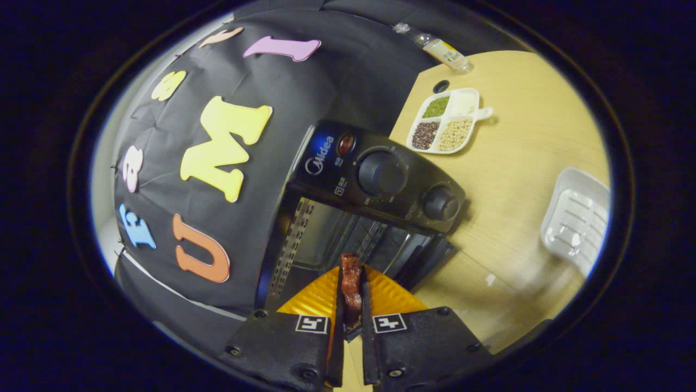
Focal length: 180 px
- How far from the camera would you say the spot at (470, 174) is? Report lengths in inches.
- 8 in
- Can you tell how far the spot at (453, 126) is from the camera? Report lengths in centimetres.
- 23 cm
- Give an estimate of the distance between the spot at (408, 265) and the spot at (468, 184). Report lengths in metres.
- 0.15 m
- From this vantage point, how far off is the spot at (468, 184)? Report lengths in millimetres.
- 204 mm
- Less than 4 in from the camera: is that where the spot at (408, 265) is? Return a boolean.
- false
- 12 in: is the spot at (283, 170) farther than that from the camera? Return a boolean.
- true
